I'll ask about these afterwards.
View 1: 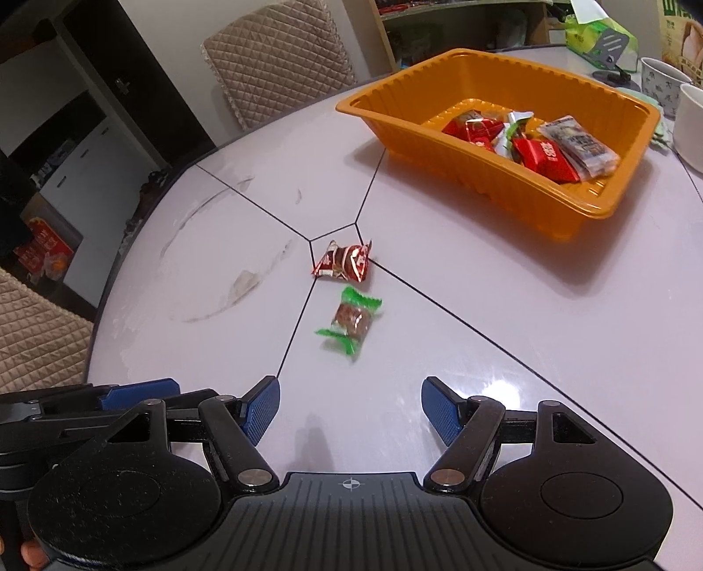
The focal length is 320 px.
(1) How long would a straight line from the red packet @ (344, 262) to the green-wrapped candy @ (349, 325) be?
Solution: My estimate is 56 mm.
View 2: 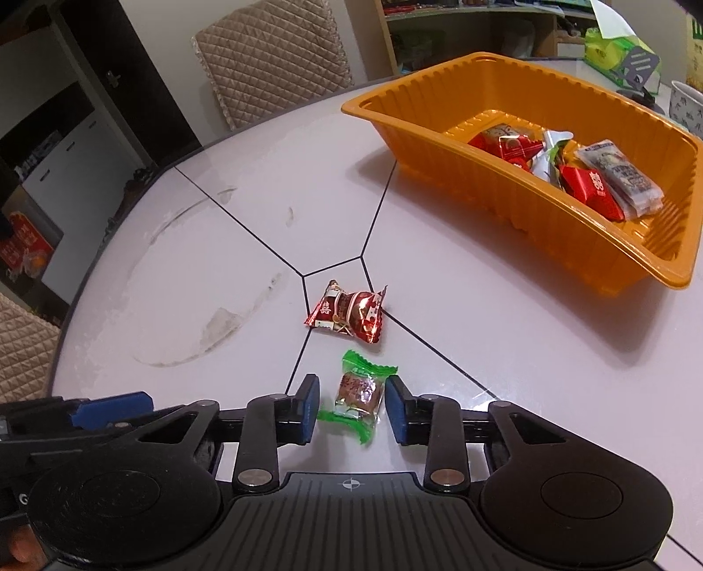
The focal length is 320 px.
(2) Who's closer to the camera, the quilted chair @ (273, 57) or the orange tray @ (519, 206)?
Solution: The orange tray, it seems.
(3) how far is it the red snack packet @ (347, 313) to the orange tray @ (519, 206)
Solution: 127 mm or so.
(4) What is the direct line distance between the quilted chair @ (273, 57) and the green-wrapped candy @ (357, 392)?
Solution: roughly 1044 mm
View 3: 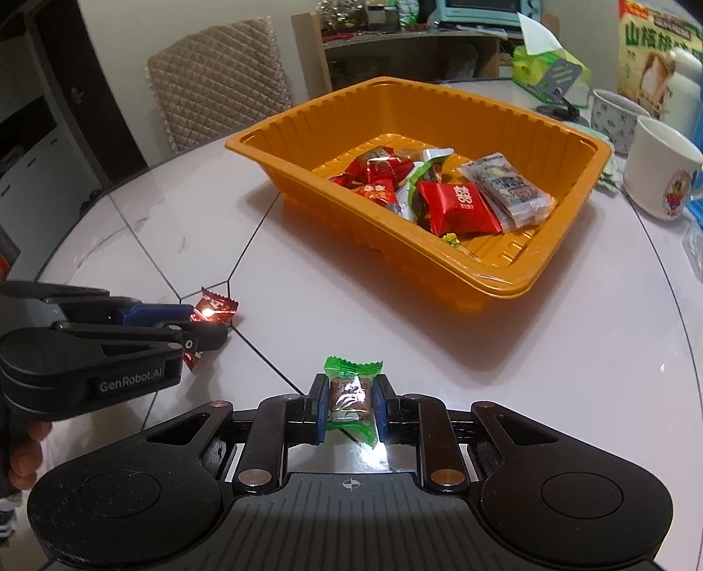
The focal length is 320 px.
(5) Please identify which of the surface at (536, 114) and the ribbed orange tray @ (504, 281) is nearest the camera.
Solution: Closer: the ribbed orange tray @ (504, 281)
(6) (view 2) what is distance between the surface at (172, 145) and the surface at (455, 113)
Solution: Straight line: 2962 mm.
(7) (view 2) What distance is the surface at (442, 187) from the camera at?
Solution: It's roughly 248 mm from the lens.
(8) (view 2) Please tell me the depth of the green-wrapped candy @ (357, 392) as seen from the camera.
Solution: The green-wrapped candy @ (357, 392) sits about 166 mm away.
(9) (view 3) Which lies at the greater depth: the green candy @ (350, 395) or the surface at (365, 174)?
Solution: The surface at (365, 174) is more distant.
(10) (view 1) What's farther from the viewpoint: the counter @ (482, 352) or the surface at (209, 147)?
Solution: That would be the surface at (209, 147).
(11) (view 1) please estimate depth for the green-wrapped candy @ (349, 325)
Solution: Roughly 219 mm.
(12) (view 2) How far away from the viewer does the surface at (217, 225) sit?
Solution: I'd say 310 mm.
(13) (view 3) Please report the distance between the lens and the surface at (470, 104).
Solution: Approximately 264 mm.
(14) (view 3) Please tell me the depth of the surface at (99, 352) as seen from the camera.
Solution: The depth is 96 mm.
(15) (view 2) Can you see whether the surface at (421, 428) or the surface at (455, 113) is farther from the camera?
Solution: The surface at (455, 113) lies farther out.
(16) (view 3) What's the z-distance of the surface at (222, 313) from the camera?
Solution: It's about 206 mm away.
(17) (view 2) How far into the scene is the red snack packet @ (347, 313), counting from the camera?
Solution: The depth is 194 mm.
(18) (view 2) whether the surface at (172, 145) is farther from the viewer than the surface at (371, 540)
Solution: Yes.
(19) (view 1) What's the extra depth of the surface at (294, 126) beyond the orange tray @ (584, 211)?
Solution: About 312 mm.
